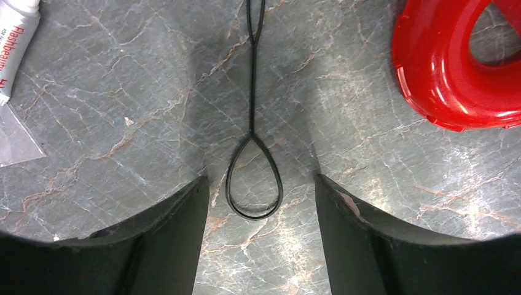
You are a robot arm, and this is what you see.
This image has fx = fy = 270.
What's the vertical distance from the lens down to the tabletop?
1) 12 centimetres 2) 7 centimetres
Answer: 1) 12 centimetres
